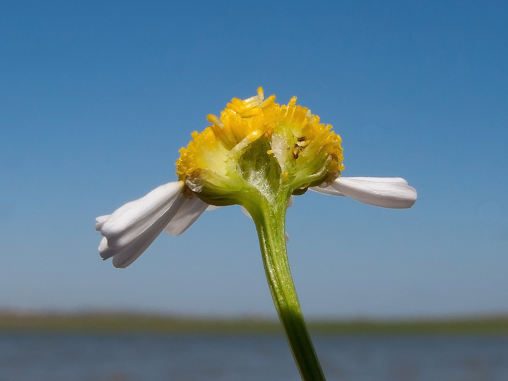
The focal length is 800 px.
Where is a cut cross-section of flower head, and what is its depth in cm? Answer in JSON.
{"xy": [245, 173], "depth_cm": 3.6}
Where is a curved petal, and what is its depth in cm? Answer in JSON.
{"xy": [374, 190], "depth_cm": 4.1}
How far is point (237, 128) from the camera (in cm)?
3.6
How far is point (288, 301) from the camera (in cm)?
3.1
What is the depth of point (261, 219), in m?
0.034
